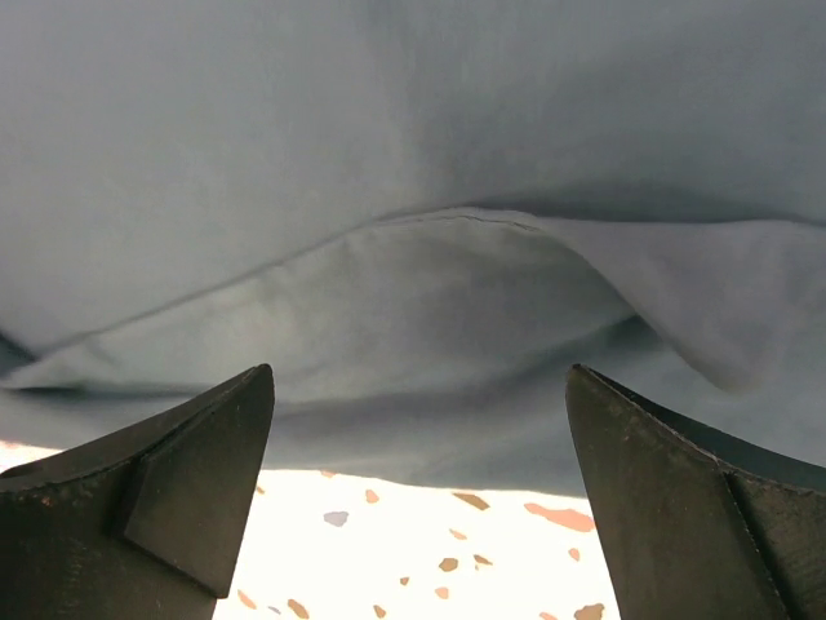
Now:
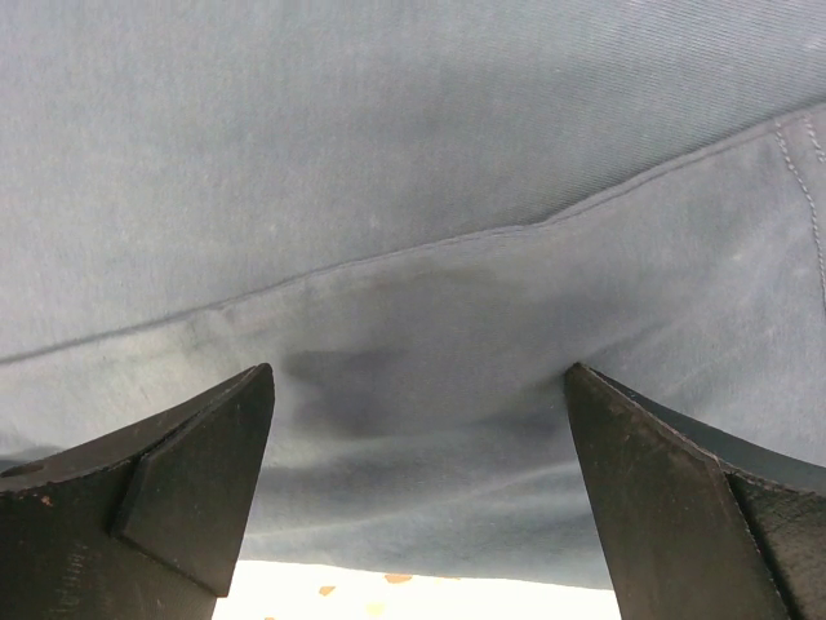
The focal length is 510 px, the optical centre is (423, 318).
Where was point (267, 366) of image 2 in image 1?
on the gripper
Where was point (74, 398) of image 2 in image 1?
hidden
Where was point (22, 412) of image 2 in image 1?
hidden
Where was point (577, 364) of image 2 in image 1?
on the gripper
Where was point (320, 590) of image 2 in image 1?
[400, 582]
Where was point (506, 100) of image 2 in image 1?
[374, 230]
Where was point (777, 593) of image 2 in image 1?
on the gripper
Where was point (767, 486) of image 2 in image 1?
on the gripper
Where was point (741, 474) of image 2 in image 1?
on the gripper
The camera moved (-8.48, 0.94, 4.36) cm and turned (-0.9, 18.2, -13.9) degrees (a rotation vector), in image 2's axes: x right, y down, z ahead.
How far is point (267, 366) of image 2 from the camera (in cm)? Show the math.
Same point in image 1: it moves with the camera, so can't triangulate
Depth by eye ≈ 14.5 cm
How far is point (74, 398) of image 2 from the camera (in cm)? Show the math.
Same point in image 1: hidden, so can't triangulate
Depth by eye ≈ 17.9 cm
